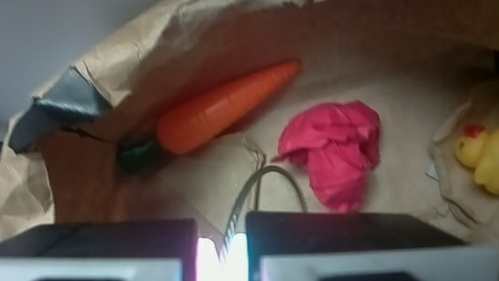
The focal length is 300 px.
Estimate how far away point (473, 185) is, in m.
0.15
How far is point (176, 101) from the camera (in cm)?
18.7
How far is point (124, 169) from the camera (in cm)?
20.8
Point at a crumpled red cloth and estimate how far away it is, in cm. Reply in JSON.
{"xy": [335, 146], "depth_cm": 14.8}
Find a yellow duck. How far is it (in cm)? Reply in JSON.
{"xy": [490, 155], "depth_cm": 13.2}
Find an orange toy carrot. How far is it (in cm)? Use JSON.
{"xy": [226, 105], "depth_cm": 18.2}
